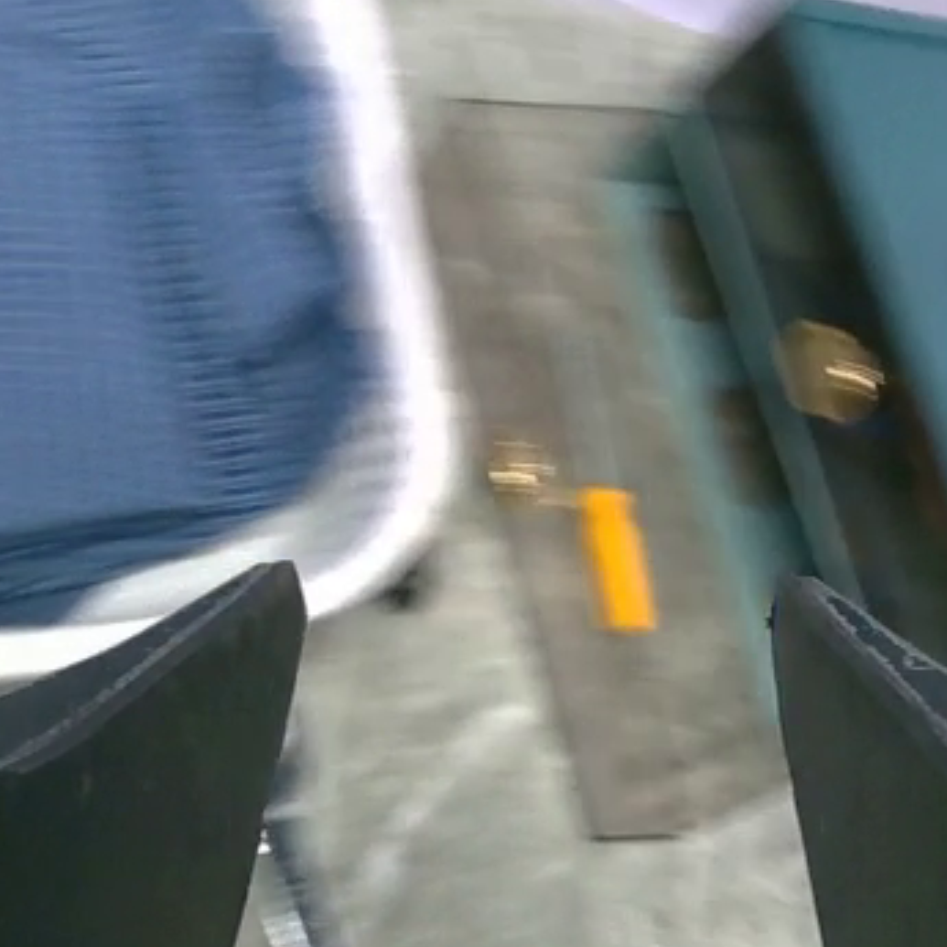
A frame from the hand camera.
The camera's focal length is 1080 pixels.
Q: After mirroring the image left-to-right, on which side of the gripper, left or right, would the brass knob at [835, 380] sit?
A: left
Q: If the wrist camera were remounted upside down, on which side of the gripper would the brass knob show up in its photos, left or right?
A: left
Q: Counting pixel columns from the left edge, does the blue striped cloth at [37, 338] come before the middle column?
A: yes
